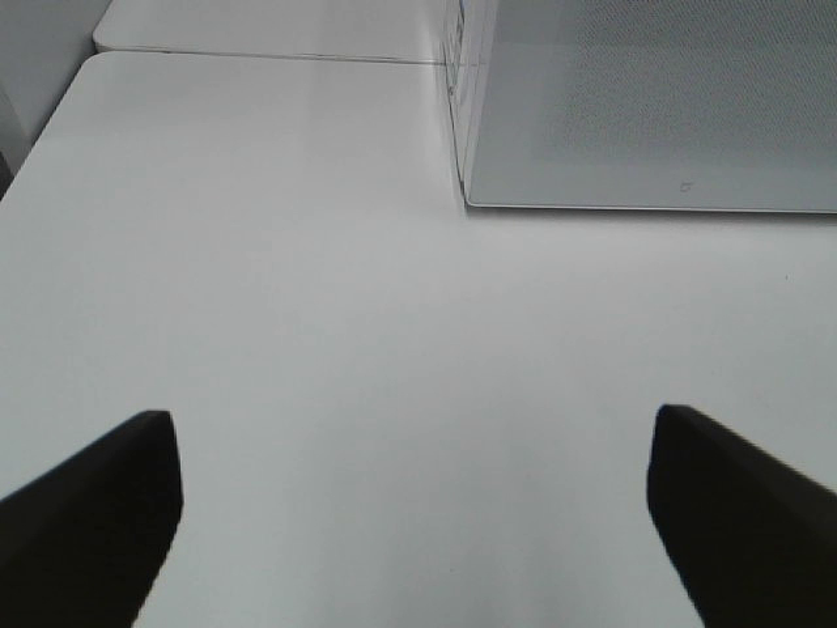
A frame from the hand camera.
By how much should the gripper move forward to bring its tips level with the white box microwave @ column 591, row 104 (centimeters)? around 36.4 cm
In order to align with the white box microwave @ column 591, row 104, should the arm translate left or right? right
